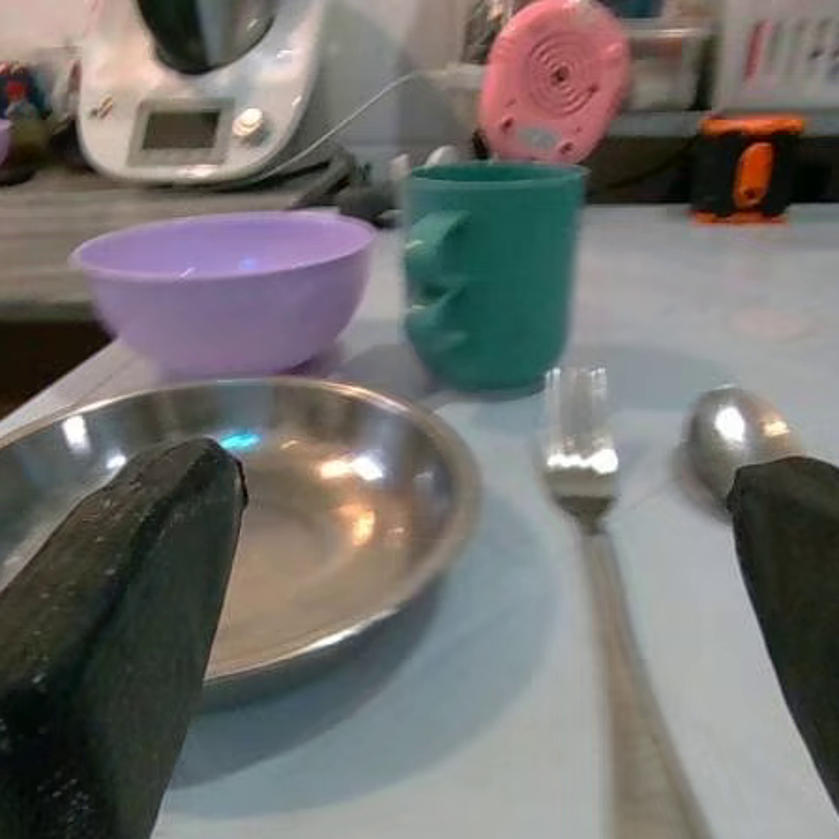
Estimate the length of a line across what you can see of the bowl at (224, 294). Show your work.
Real size ≈ 11.8 cm
Opposite edges: (95, 299), (361, 290)
Apparent size = sqrt((361 - 95)^2 + (299 - 290)^2) = 266 px
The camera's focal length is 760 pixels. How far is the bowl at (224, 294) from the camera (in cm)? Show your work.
Depth = focal length * real size / apparent size = 760 * 11.8 / 266 = 33.7 cm
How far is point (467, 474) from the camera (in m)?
0.228
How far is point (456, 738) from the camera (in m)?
0.178
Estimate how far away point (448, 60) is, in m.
1.046
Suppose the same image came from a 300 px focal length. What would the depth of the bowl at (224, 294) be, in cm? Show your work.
Depth = focal length * real size / apparent size = 300 * 11.8 / 266 = 13.3 cm
